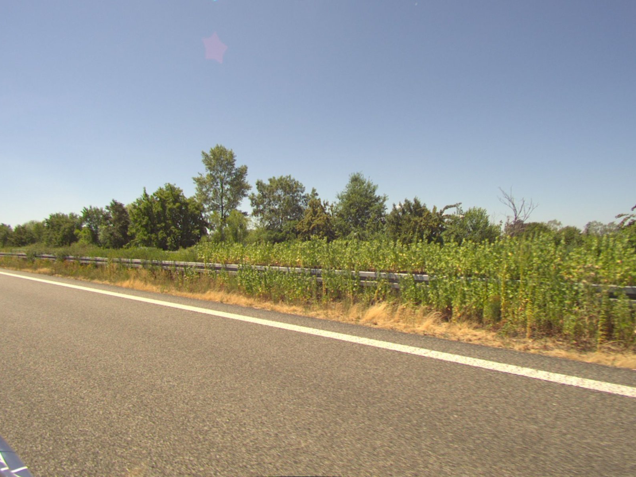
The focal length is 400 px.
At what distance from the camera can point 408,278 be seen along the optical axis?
8039 millimetres

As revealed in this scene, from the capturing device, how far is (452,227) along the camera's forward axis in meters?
30.7

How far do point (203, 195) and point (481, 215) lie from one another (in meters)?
40.6

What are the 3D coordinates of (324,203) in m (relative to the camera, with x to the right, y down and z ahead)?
(0.61, -3.43, 39.93)

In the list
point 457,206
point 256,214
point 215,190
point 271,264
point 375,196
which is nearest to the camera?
point 271,264

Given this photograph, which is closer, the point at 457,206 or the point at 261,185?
the point at 457,206

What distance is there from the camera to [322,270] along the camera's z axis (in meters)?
9.41

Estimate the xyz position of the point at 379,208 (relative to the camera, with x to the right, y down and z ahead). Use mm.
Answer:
(5550, -2686, 36294)

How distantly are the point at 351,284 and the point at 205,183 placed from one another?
5102 centimetres

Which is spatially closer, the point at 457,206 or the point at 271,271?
the point at 271,271

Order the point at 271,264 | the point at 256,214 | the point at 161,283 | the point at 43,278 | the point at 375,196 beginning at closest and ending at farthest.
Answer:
the point at 271,264 → the point at 161,283 → the point at 43,278 → the point at 375,196 → the point at 256,214

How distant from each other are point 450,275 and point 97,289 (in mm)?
10554

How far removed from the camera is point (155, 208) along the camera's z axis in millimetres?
57133

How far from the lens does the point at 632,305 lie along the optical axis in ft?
17.8

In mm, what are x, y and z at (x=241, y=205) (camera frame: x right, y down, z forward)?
(-12157, -5078, 61912)

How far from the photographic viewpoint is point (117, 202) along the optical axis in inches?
2626

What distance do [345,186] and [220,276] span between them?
94.7 ft

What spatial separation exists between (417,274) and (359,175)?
3156 centimetres

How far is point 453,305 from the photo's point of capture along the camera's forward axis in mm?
7240

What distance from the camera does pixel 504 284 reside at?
671 centimetres

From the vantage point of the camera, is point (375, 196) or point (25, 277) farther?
point (375, 196)

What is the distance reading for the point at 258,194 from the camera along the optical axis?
42.4 metres

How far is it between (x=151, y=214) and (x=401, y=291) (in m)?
58.4
